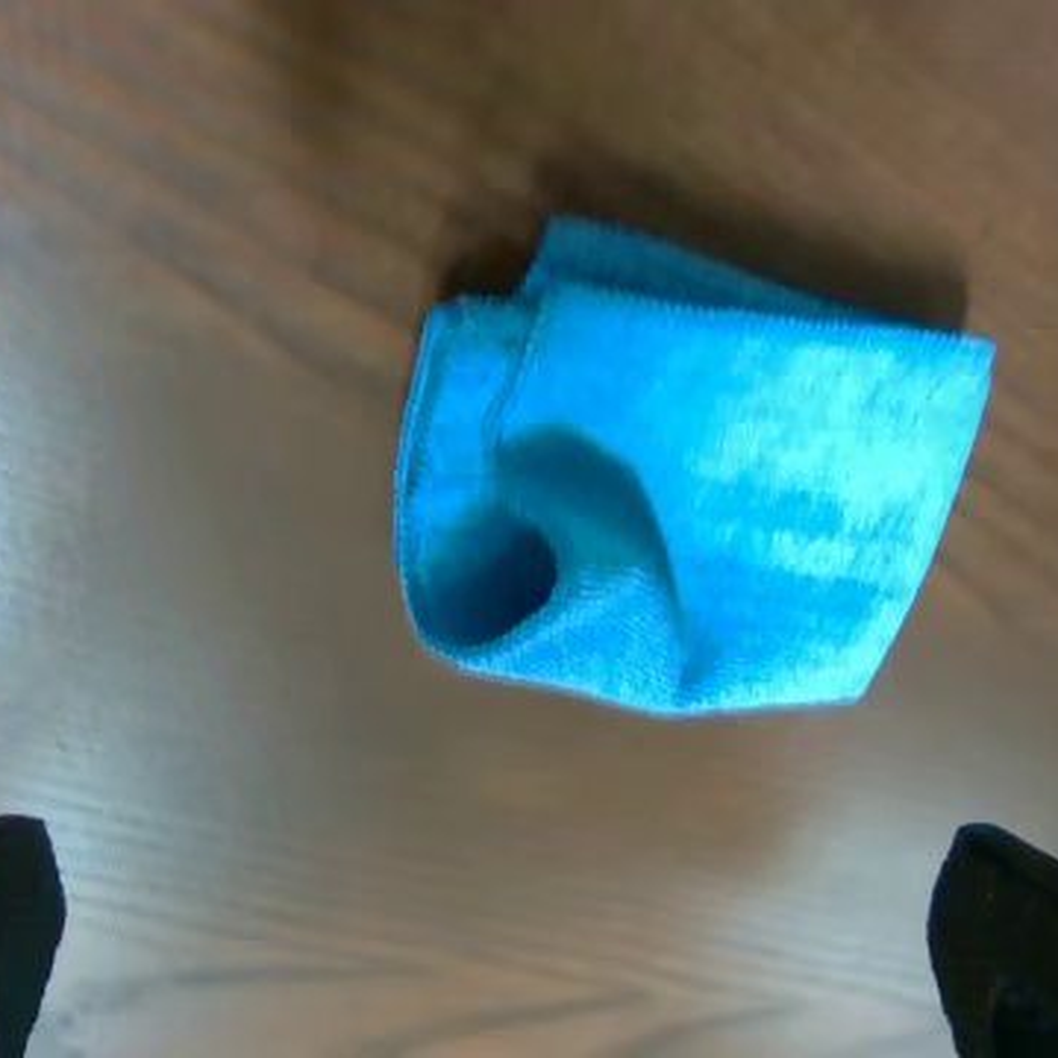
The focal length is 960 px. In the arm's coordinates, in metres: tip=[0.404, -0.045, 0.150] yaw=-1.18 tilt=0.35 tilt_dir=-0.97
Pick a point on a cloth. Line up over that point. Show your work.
Cloth: at (692, 436)
Spot straight below the gripper: (265, 434)
Gap right in the picture ≈ 0.099 m
Gap up in the picture ≈ 0.000 m
Picture right, in the arm's axes = (cos(yaw), sin(yaw)) = (cos(-1.18), sin(-1.18)) = (0.381, -0.925)
Picture up, in the arm's axes = (-sin(yaw), cos(yaw)) = (0.925, 0.381)
Move = gap right * picture right + gap up * picture up = 0.099 * (0.381, -0.925) + 0.000 * (0.925, 0.381) = (0.038, -0.092) m
Goal = tip + move = (0.404, -0.045) + (0.038, -0.092) = (0.442, -0.137) m
Distance to move = sqrt(0.038^2 + (-0.092)^2) = 0.100 m
Lined up to begin with (within 0.02 m)? 0.100 >= 0.02, so no
